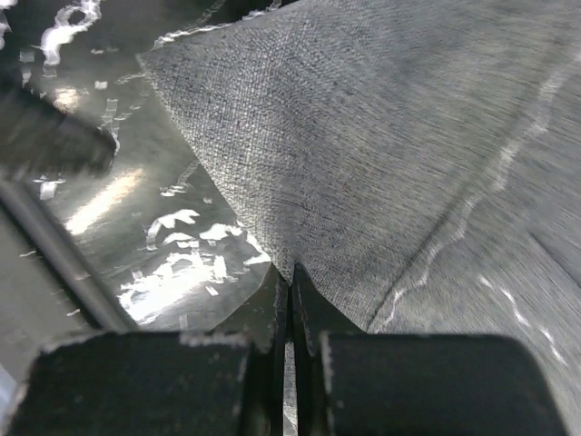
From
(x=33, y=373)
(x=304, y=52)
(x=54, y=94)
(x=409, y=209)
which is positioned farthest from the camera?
(x=54, y=94)

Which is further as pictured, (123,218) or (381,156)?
(123,218)

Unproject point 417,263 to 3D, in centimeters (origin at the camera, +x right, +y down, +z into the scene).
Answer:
(5.1, 1.8, 14.8)

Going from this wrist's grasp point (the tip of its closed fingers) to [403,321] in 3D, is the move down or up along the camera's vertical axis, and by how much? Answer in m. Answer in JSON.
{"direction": "down", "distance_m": 0.025}

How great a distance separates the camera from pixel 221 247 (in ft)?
0.619

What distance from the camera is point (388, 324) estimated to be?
0.159 metres

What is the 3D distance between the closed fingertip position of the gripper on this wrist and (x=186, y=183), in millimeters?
74

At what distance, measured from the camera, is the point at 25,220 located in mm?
227

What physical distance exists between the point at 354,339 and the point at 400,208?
0.117 m

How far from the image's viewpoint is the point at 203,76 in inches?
4.52

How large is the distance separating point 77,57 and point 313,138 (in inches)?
5.30

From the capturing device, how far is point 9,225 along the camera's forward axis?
0.231m

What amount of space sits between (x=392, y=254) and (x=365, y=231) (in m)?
0.016

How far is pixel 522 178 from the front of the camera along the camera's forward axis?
0.426 ft

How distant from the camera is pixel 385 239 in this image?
0.148 meters

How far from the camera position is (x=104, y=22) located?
0.165m

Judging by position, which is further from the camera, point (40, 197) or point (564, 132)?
point (40, 197)

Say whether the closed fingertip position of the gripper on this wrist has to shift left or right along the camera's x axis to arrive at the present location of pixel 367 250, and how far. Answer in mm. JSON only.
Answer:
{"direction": "right", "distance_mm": 33}

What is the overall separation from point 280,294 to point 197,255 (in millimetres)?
103

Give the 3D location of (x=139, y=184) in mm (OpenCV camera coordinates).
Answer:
(-83, -20, 191)

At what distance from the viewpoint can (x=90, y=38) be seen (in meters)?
0.170

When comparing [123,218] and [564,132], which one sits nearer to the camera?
[564,132]

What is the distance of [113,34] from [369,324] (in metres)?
0.180

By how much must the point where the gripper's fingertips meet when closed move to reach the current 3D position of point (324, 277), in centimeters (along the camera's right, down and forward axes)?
(1.5, 0.4, 0.3)

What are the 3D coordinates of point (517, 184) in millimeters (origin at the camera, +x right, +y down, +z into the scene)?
(83, -14, 131)

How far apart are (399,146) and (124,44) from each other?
0.136 m

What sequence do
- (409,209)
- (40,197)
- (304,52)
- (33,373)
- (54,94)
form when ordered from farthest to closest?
(40,197)
(54,94)
(409,209)
(304,52)
(33,373)
